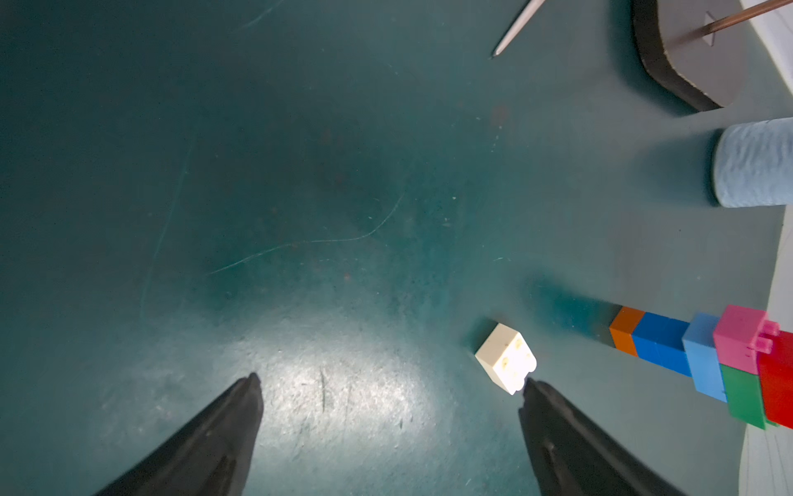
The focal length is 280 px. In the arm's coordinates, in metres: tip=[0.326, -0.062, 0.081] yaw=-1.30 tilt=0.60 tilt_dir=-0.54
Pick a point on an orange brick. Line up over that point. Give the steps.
Orange brick: pixel (626, 321)
Spot straight below the gripper: (337, 326)
Gap right in the picture ≈ 0.287 m
Gap up in the picture ≈ -0.038 m
Picture right, in the arm's axes = (cos(yaw), sin(yaw)) = (cos(-1.30), sin(-1.30)) = (0.267, -0.964)
Picture up, in the arm's axes = (-sin(yaw), cos(yaw)) = (0.964, 0.267)
Move = gap right * picture right + gap up * picture up = 0.287 * (0.267, -0.964) + (-0.038) * (0.964, 0.267) = (0.040, -0.287) m
New position = tip + move = (0.326, -0.062) + (0.040, -0.287) = (0.366, -0.349) m
Distance to move = sqrt(0.040^2 + (-0.287)^2) = 0.290 m
Already lined up (within 0.02 m)? 0.290 >= 0.02, so no
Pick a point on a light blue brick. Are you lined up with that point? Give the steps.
Light blue brick: pixel (698, 338)
Spot straight below the gripper: (337, 326)
Gap right in the picture ≈ 0.269 m
Gap up in the picture ≈ -0.031 m
Picture right, in the arm's axes = (cos(yaw), sin(yaw)) = (cos(-1.30), sin(-1.30)) = (0.267, -0.964)
Picture up, in the arm's axes = (-sin(yaw), cos(yaw)) = (0.964, 0.267)
Move = gap right * picture right + gap up * picture up = 0.269 * (0.267, -0.964) + (-0.031) * (0.964, 0.267) = (0.042, -0.268) m
New position = tip + move = (0.326, -0.062) + (0.042, -0.268) = (0.368, -0.330) m
Distance to move = sqrt(0.042^2 + (-0.268)^2) = 0.271 m
Lined up (within 0.02 m)? 0.271 >= 0.02, so no
